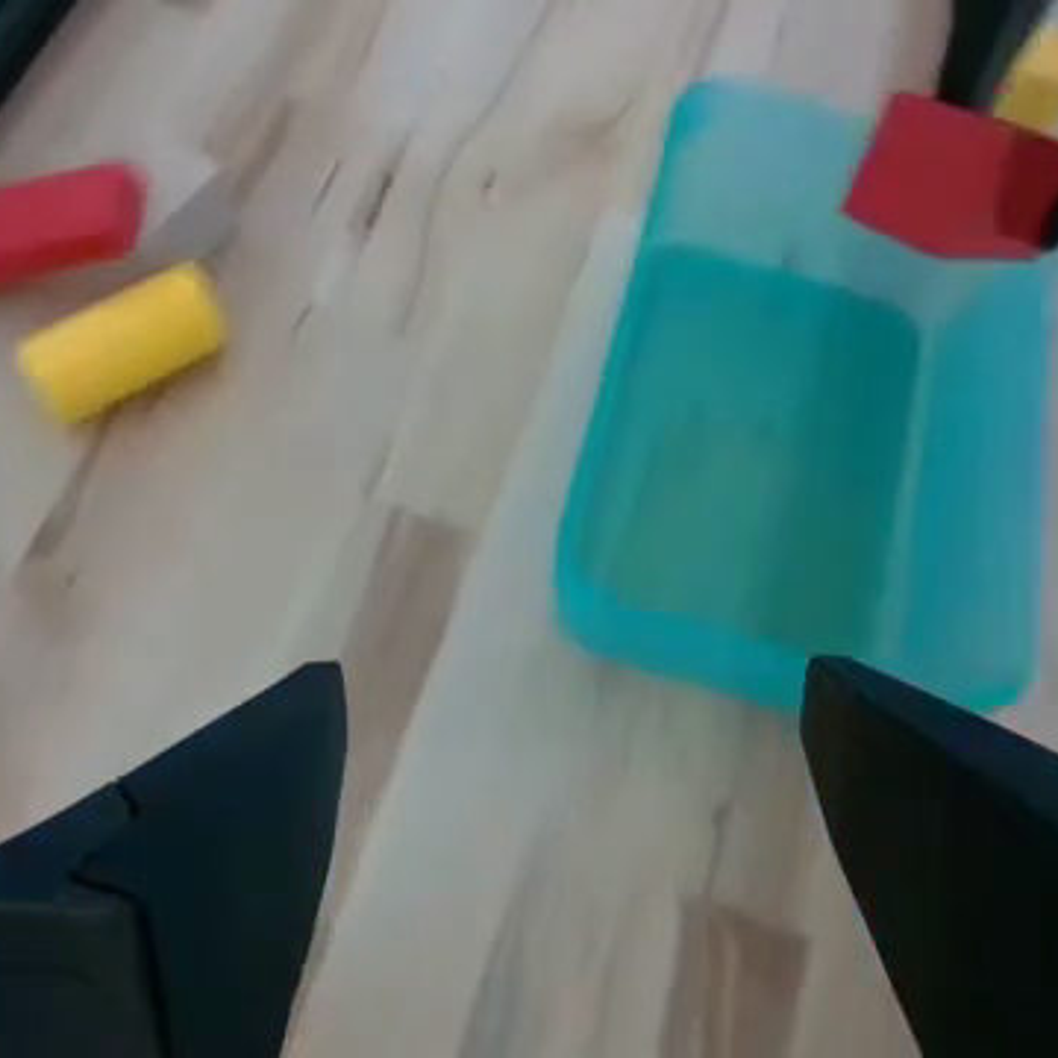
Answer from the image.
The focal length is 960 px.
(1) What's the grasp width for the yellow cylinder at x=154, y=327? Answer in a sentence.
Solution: Width-wise, the yellow cylinder at x=154, y=327 comes in at 1.1 inches.
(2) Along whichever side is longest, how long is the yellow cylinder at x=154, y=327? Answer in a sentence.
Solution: The length of the yellow cylinder at x=154, y=327 is about 2.5 inches.
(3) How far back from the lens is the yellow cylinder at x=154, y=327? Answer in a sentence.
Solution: The yellow cylinder at x=154, y=327 lies at roughly 11.8 inches from the camera.
